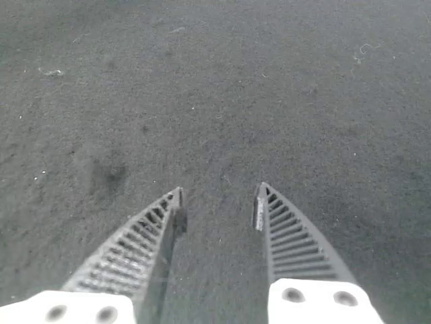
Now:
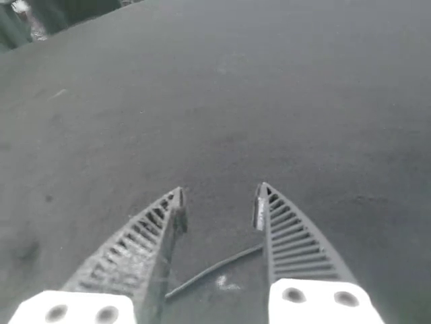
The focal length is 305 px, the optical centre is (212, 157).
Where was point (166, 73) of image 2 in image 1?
[300, 45]
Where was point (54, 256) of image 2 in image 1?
[151, 186]
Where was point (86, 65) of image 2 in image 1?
[216, 10]
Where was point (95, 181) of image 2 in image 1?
[204, 130]
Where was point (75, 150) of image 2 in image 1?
[190, 91]
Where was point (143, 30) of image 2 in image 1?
out of view
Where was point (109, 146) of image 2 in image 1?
[225, 99]
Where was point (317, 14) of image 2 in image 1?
out of view
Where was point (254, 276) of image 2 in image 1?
hidden
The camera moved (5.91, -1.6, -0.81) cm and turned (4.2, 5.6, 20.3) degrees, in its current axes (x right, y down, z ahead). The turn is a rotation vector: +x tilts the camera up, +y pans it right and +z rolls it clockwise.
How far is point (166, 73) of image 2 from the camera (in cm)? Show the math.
In image 1: (300, 45)
Lens distortion: small
With the camera's turn undone = (300, 45) rotated by (-4.2, -5.6, -20.3) degrees = (229, 54)
Parallax in x = 229 - 166 = 63 px
Pixels from centre = 229 - 212 = 17 px
Depth = (focal length * move right - pixels from centre * move ahead) / parallax = (305 * 5.91 - 17 * (-0.81)) / 63 = (1802.55 - (-13.77)) / 63 = 1816.32 / 63 = 28.8 cm
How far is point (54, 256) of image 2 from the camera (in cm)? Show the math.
In image 1: (151, 186)
Lens distortion: small
With the camera's turn undone = (151, 186) rotated by (-4.2, -5.6, -20.3) degrees = (137, 235)
Parallax in x = 137 - 54 = 83 px
Pixels from centre = 137 - 212 = -75 px
Depth = (focal length * move right - pixels from centre * move ahead) / parallax = (305 * 5.91 - (-75) * (-0.81)) / 83 = (1802.55 - 60.75) / 83 = 1741.8 / 83 = 21.0 cm
